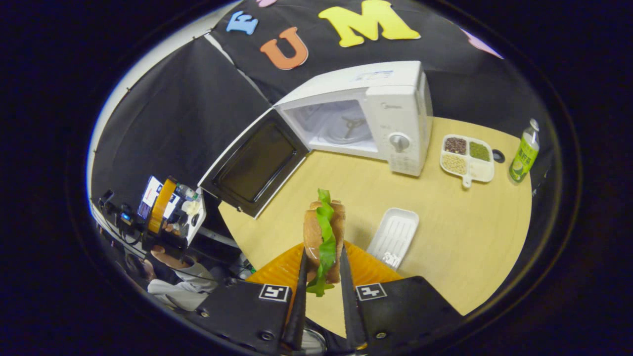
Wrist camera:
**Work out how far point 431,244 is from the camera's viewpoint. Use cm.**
About 23.0 cm.

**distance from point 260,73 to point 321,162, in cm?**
About 79.4 cm.

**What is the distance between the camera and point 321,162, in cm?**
About 54.2 cm.

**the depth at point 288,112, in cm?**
About 45.8 cm.

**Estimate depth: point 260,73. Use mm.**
About 713 mm.

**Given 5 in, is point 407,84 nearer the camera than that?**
No.

